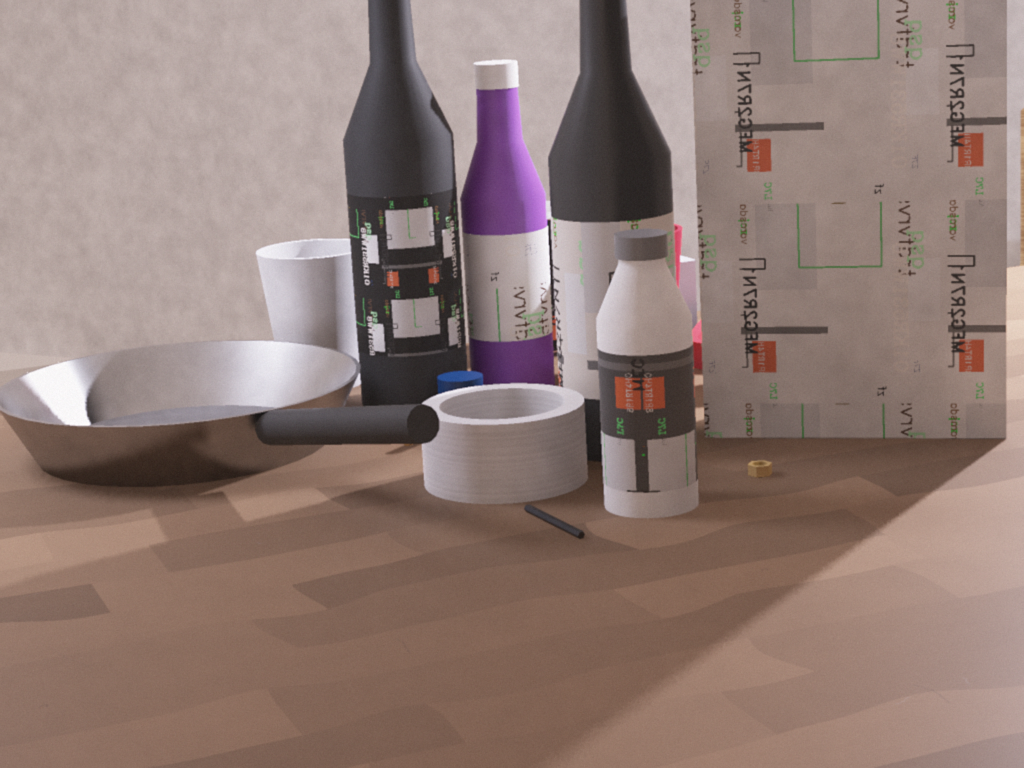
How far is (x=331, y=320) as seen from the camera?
4.954ft

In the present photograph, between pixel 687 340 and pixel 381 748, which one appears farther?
pixel 687 340

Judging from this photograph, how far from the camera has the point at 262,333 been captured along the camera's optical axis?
561.1 cm

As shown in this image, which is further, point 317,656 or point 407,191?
point 407,191

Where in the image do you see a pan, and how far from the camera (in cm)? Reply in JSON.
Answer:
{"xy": [197, 396], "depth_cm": 149.3}

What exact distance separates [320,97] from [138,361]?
3927 mm

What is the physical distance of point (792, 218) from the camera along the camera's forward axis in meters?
1.303

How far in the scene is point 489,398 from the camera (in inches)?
51.45

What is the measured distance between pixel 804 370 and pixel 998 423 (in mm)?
123

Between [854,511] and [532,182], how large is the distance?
39.5 centimetres

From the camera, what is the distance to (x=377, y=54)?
1.424 meters

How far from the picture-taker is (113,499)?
1.286m

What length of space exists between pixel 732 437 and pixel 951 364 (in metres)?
0.145

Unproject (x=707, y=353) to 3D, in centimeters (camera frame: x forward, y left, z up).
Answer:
(133.5, -12.4, 1.9)

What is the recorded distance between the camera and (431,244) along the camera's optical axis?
1434 millimetres

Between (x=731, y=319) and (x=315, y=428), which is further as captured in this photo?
(x=731, y=319)

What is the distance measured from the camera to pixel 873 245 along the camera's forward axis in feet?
4.255

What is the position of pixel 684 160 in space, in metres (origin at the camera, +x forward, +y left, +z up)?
(4.901, -0.400, 0.519)
